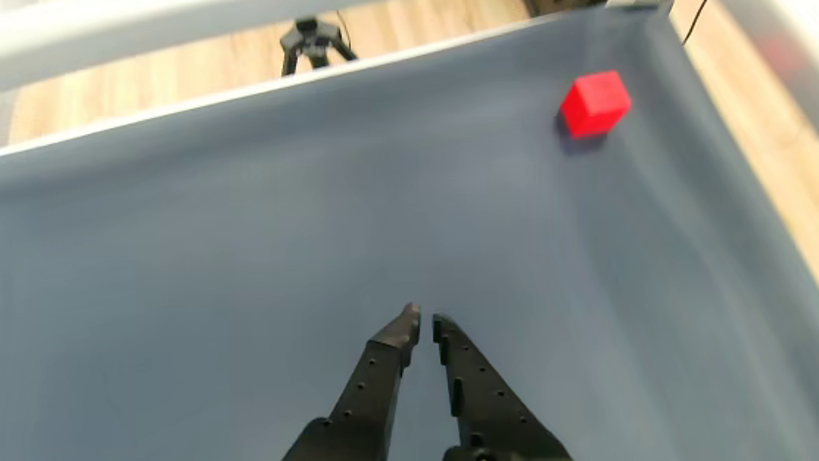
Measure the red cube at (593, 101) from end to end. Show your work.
Physical size ≈ 4.4 cm
Endpoints: (585, 76), (604, 133)
Size in the image = √((604 − 585)² + (133 − 76)²) = 60 px
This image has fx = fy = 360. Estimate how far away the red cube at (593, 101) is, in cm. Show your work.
Distance from the camera = focal length × physical size / size in the image = 360 × 4.4 / 60 = 26.4 cm
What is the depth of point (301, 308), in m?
0.244
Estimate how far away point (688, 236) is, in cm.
24.8
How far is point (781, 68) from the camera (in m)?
0.220
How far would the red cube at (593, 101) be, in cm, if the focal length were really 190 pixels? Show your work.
Distance from the camera = focal length × physical size / size in the image = 190 × 4.4 / 60 = 13.9 cm
